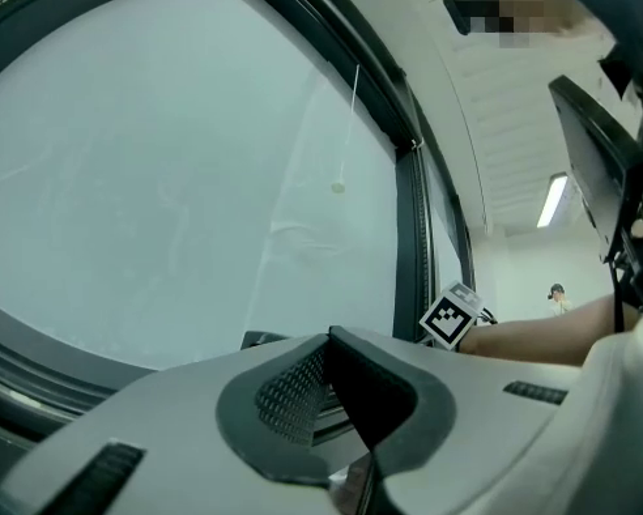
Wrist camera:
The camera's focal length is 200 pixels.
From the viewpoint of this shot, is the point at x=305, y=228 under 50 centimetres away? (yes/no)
Yes.
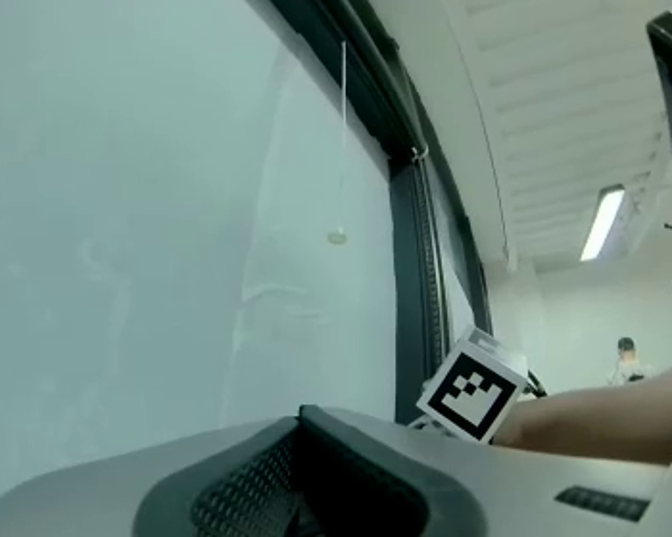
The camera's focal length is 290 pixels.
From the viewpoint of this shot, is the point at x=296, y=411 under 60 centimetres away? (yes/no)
Yes.
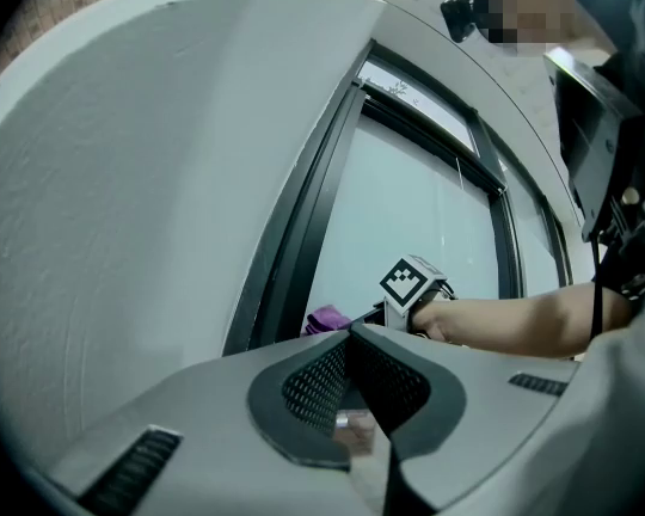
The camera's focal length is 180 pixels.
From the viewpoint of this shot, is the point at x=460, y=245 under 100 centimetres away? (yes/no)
Yes.
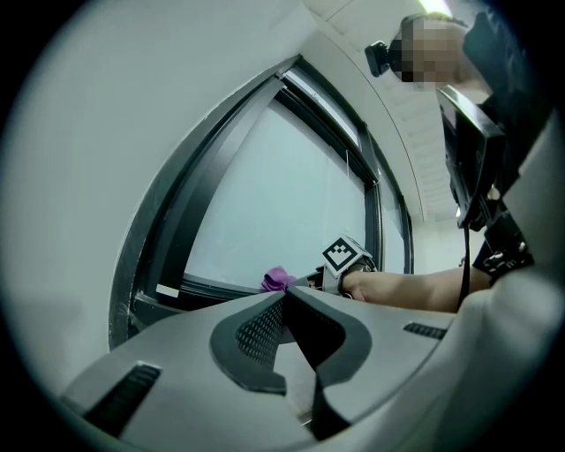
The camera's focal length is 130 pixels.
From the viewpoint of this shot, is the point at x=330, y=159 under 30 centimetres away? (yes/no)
No.
